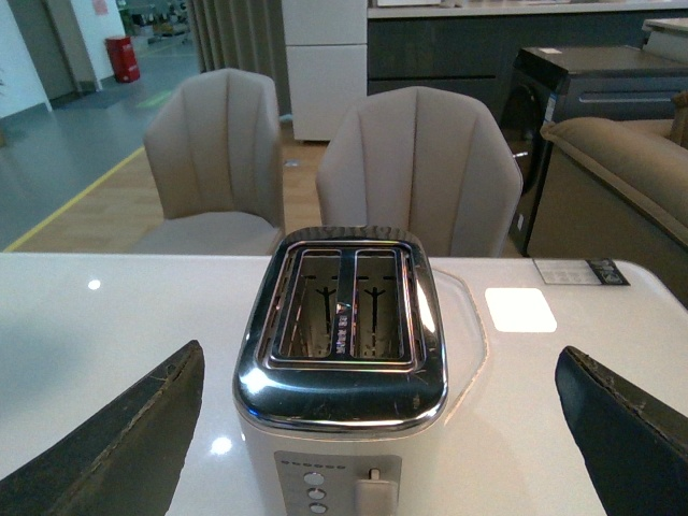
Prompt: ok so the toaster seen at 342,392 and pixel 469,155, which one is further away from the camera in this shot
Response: pixel 469,155

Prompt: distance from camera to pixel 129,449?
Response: 7.0 centimetres

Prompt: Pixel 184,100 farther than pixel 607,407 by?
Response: 126.3 centimetres

